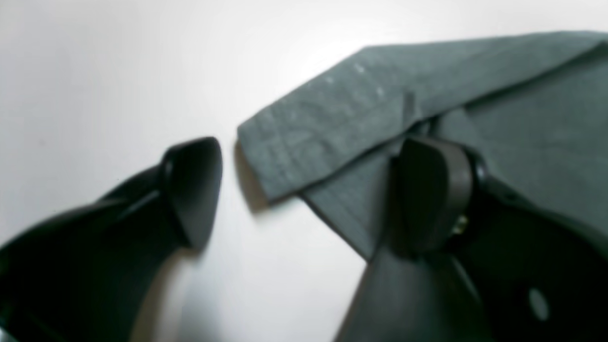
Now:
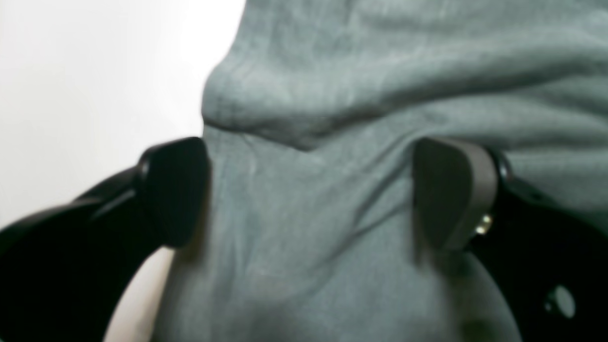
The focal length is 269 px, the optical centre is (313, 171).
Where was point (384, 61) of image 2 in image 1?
out of view
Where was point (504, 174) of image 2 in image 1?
on the gripper
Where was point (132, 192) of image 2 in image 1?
on the gripper
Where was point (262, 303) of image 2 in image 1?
out of view
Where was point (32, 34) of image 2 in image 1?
out of view
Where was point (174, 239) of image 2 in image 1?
on the gripper
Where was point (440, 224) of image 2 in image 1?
on the gripper
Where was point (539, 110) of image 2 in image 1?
out of view
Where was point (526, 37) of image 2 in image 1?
out of view
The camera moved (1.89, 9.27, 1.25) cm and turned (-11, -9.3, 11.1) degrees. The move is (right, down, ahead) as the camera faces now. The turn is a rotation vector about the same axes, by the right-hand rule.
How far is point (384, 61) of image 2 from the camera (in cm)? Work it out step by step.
Match in image 1: out of view, so can't triangulate
Depth ~ 9.8 cm
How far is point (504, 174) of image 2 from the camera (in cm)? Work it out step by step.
Match in image 1: it moves with the camera, so can't triangulate
Depth ~ 6.5 cm
